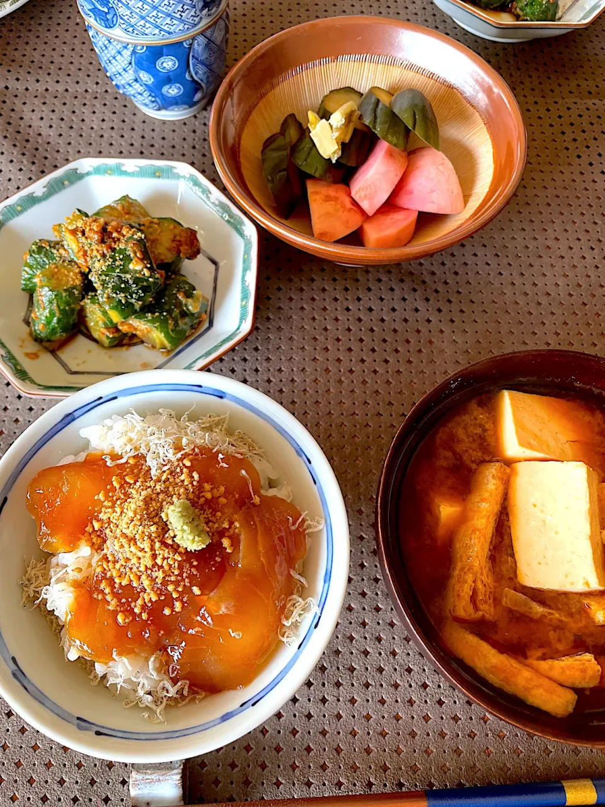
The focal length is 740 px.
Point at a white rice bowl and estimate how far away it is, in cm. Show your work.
Location: (85, 561)
Opposite edges: (114, 691), (191, 413)
Size in the image = sqrt((191 - 114)^2 + (691 - 413)^2) = 288 px
Actual size ≈ 10.6 cm
Depth = focal length * actual size / size in the image = 740 * 10.6 / 288 = 27.2 cm
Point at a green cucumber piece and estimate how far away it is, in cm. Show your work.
Location: (123, 272)
Opposite edges: (118, 222), (128, 316)
Size in the image = sqrt((128 - 118)^2 + (316 - 222)^2) = 95 px
Actual size ≈ 4.0 cm
Depth = focal length * actual size / size in the image = 740 * 4.0 / 95 = 31.2 cm
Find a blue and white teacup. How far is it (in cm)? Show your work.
Location: (167, 69)
Opposite edges: (106, 71), (224, 66)
Size in the image = sqrt((224 - 106)^2 + (71 - 66)^2) = 118 px
Actual size ≈ 5.6 cm
Depth = focal length * actual size / size in the image = 740 * 5.6 / 118 = 35.1 cm
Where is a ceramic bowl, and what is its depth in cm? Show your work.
Location: (362, 67)
Opposite edges: (215, 101), (524, 140)
Size in the image = sqrt((524 - 215)^2 + (140 - 101)^2) = 311 px
Actual size ≈ 14.7 cm
Depth = focal length * actual size / size in the image = 740 * 14.7 / 311 = 35.0 cm
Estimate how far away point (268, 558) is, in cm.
25.8
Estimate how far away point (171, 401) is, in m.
0.28
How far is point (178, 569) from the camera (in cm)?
25.4
